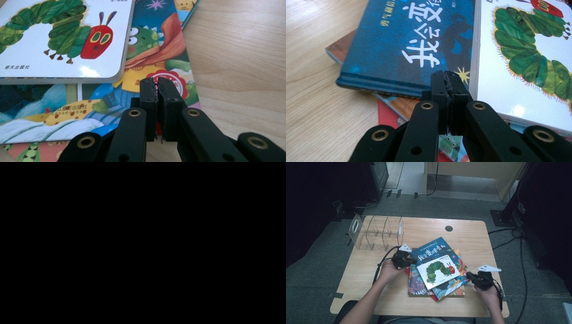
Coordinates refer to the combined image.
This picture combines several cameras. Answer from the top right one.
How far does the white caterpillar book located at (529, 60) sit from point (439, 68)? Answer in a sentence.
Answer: Measured in 3D, the distance from point (439, 68) to the white caterpillar book located at (529, 60) is 8.2 cm.
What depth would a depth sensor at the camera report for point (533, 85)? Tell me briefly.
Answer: The photo places point (533, 85) at a depth of 12.0 cm.
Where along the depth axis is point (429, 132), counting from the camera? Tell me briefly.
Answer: In camera coordinates, point (429, 132) has a depth of 5.6 cm.
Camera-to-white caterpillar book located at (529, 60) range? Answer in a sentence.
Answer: From the viewpoint of this photo, the white caterpillar book located at (529, 60) is 13.1 cm away.
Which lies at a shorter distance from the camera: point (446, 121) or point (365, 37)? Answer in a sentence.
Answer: Comparing how far point (446, 121) and point (365, 37) are from the camera, the nearer is point (446, 121).
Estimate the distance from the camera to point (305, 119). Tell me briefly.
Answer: Point (305, 119) has a depth from the camera of 12.0 cm.
